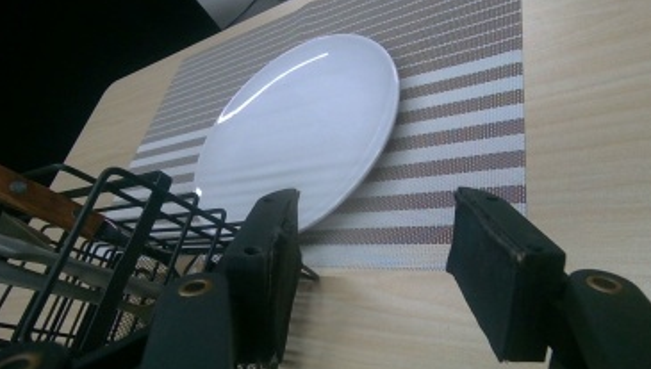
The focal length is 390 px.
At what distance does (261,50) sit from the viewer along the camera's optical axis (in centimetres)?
44.8

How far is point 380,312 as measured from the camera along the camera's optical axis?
0.711 feet

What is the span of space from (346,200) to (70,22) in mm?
1269

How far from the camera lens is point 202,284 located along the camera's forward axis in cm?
7.2

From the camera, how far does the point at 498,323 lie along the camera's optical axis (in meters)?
0.075

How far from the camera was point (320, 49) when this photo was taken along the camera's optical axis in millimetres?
352

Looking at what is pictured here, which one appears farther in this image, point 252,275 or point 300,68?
point 300,68

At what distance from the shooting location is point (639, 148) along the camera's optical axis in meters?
0.184

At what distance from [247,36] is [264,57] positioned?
75 mm

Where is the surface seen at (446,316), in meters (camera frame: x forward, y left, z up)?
(0.196, -0.063, -0.068)

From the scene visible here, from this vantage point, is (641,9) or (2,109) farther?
(2,109)

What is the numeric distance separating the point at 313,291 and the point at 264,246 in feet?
0.597

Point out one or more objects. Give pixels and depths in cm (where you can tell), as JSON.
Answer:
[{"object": "basket", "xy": [98, 243]}, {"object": "plate", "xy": [309, 123], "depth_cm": 32.6}]

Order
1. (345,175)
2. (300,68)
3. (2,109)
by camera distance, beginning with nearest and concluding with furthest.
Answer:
1. (345,175)
2. (300,68)
3. (2,109)

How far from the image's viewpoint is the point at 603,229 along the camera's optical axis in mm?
175

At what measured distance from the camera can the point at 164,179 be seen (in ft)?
0.530

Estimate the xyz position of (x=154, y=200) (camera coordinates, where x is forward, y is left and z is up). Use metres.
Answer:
(0.156, 0.067, -0.006)

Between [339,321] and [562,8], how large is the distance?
0.248 m
